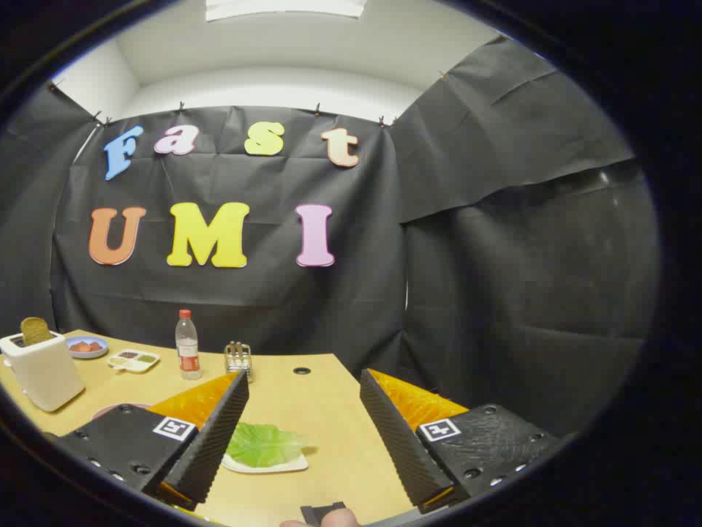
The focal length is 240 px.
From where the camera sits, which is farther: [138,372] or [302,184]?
[302,184]

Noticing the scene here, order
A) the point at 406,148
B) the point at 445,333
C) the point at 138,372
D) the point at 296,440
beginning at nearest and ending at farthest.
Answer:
the point at 296,440 < the point at 138,372 < the point at 445,333 < the point at 406,148

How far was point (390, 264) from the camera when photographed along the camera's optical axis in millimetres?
1077

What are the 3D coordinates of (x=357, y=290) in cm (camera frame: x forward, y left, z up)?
(105.3, -2.9, -13.6)

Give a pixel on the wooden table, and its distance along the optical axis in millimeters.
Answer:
(323, 410), 430 millimeters

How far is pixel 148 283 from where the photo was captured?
2.367 ft

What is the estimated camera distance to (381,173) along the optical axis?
3.723 ft

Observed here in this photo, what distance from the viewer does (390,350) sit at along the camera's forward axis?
1.056 meters

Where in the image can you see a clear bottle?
[187, 345]

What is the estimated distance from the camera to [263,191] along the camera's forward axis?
96.9 centimetres

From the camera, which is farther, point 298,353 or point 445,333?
point 298,353

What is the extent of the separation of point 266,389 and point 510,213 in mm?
922

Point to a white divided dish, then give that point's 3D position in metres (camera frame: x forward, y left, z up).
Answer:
(134, 359), at (0.437, 0.670, -0.358)

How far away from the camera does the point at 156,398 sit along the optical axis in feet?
0.998

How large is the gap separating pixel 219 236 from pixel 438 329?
1.005 meters

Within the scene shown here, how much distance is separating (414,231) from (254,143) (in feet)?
3.016

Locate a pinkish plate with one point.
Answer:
(102, 412)

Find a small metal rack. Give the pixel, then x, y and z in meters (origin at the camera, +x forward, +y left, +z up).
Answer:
[238, 358], at (0.534, 0.293, -0.296)

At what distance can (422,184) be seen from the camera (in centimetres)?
97.9

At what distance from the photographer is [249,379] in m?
0.559

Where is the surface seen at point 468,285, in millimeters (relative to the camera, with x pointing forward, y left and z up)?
(756, -419, -84)

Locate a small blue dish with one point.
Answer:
(87,345)

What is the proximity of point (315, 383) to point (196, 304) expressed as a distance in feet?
2.036
